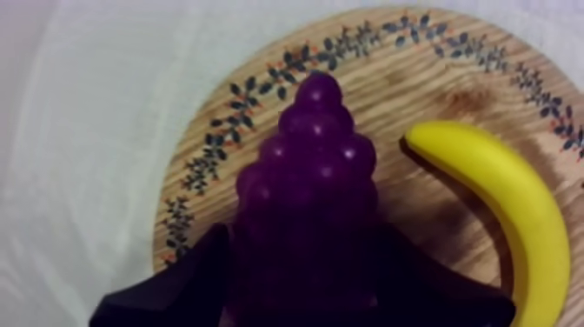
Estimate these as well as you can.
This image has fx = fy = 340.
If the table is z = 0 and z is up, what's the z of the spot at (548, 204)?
Its height is 41 mm.
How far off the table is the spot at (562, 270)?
It's 40 mm up.
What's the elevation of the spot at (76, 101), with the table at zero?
Its height is 0 mm.
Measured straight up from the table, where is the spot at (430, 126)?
It's 24 mm up.
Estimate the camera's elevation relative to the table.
The camera is at 200 mm.
